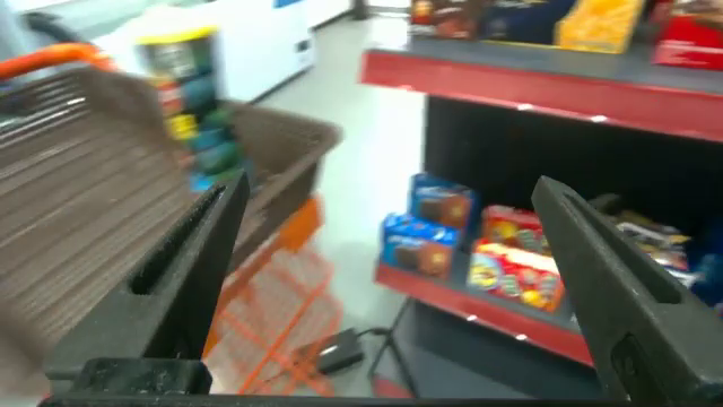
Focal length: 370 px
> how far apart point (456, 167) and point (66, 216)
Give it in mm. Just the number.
709
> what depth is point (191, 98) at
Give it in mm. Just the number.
318
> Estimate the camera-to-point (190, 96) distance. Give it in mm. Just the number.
317
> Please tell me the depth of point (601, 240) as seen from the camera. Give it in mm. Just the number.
97
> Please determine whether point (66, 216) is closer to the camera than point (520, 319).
yes
